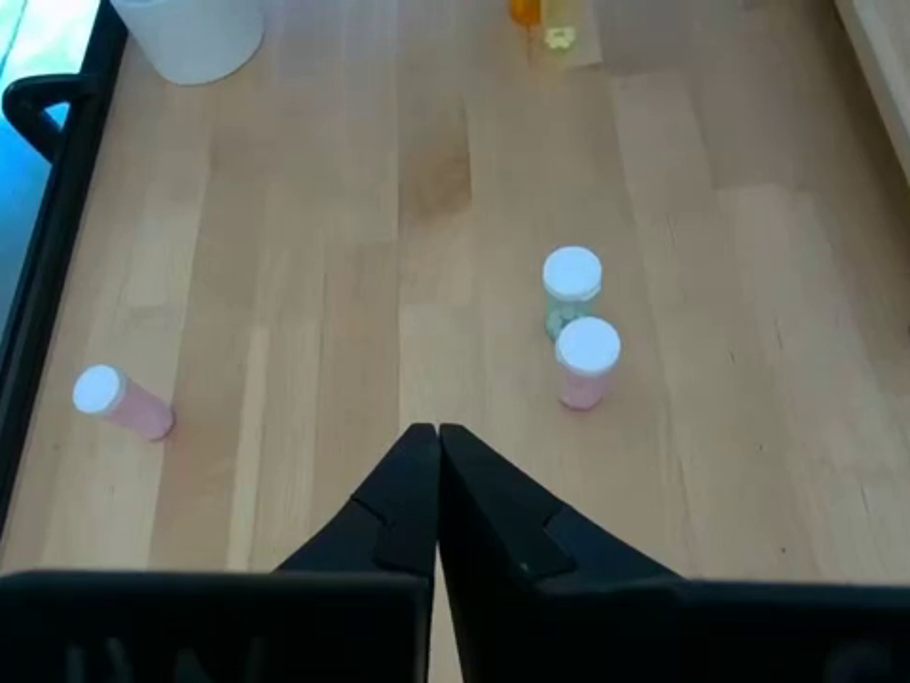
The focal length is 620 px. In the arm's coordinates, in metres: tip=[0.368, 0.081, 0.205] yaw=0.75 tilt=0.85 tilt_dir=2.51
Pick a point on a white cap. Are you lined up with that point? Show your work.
White cap: at (588, 342)
Where the gripper would land if lowered vertically: (500, 588)
Offset right in the picture ≈ 0.050 m
Offset up in the picture ≈ 0.094 m
Picture right, in the arm's axes = (cos(yaw), sin(yaw)) = (cos(0.75), sin(0.75)) = (0.732, 0.682)
Picture up, in the arm's axes = (-sin(yaw), cos(yaw)) = (-0.682, 0.732)
Move = offset right * picture right + offset up * picture up = 0.050 * (0.732, 0.682) + 0.094 * (-0.682, 0.732) = (-0.028, 0.103) m
Goal = tip + move = (0.368, 0.081) + (-0.028, 0.103) = (0.340, 0.184) m
Distance to move = sqrt((-0.028)^2 + 0.103^2) = 0.107 m
Lined up (within 0.02 m)? 0.107 >= 0.02, so no
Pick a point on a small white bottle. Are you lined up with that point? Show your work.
Small white bottle: at (571, 264)
Where the gripper would land if lowered vertically: (500, 588)
Offset right in the picture ≈ 0.049 m
Offset up in the picture ≈ 0.133 m
Picture right, in the arm's axes = (cos(yaw), sin(yaw)) = (cos(0.75), sin(0.75)) = (0.732, 0.682)
Picture up, in the arm's axes = (-sin(yaw), cos(yaw)) = (-0.682, 0.732)
Move = offset right * picture right + offset up * picture up = 0.049 * (0.732, 0.682) + 0.133 * (-0.682, 0.732) = (-0.055, 0.131) m
Goal = tip + move = (0.368, 0.081) + (-0.055, 0.131) = (0.313, 0.212) m
Distance to move = sqrt((-0.055)^2 + 0.131^2) = 0.142 m
Lined up (within 0.02 m)? 0.142 >= 0.02, so no
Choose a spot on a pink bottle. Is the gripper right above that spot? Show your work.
Pink bottle: at (107, 397)
Where the gripper would land if lowered vertically: (500, 588)
Offset right in the picture ≈ -0.186 m
Offset up in the picture ≈ 0.090 m
Picture right, in the arm's axes = (cos(yaw), sin(yaw)) = (cos(0.75), sin(0.75)) = (0.732, 0.682)
Picture up, in the arm's axes = (-sin(yaw), cos(yaw)) = (-0.682, 0.732)
Move = offset right * picture right + offset up * picture up = -0.186 * (0.732, 0.682) + 0.090 * (-0.682, 0.732) = (-0.198, -0.061) m
Goal = tip + move = (0.368, 0.081) + (-0.198, -0.061) = (0.170, 0.020) m
Distance to move = sqrt((-0.198)^2 + (-0.061)^2) = 0.207 m
Lined up (within 0.02 m)? 0.207 >= 0.02, so no
